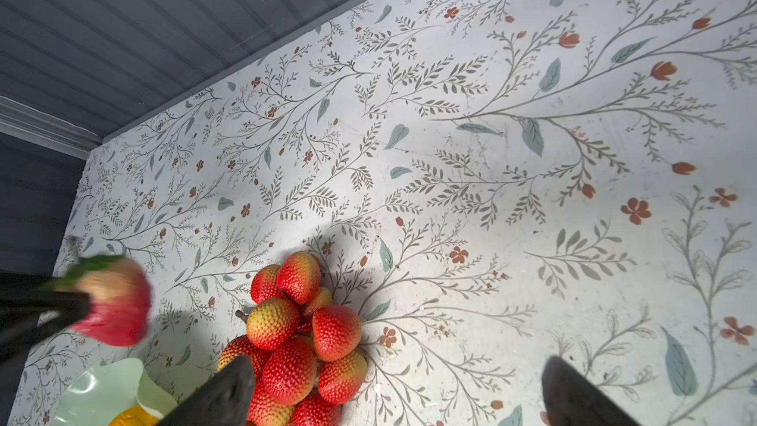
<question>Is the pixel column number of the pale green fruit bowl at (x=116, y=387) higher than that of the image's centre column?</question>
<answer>no</answer>
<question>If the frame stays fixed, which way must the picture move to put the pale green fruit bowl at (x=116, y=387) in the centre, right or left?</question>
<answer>right</answer>
